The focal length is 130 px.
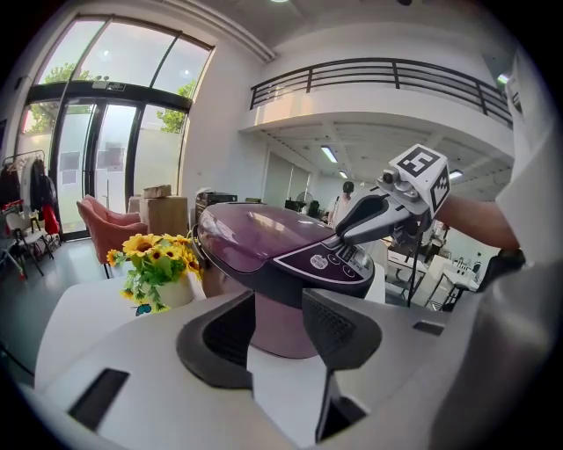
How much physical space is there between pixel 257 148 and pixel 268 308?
392.8 centimetres

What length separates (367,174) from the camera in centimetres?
469.9

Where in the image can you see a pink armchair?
[101,224]

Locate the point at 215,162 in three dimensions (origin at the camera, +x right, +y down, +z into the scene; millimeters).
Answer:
(-1335, -1385, 2596)

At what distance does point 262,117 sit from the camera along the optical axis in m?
2.246

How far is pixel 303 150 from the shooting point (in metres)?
4.268

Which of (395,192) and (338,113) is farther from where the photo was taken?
(338,113)

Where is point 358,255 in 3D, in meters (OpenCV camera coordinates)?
(0.113, 0.042, 0.167)

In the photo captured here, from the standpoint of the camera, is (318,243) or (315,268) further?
(318,243)

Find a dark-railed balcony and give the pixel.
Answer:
(378, 75)

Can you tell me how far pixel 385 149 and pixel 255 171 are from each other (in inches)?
135.35

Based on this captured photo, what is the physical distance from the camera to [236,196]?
2322 mm

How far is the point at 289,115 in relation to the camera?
1.920 meters

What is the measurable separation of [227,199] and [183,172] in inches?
42.91

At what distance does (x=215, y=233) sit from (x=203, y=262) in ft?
0.174

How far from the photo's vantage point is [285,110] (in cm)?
194.2

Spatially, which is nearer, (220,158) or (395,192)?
(395,192)

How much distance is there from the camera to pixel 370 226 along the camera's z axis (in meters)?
0.159

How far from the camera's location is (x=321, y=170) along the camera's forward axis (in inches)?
209.48
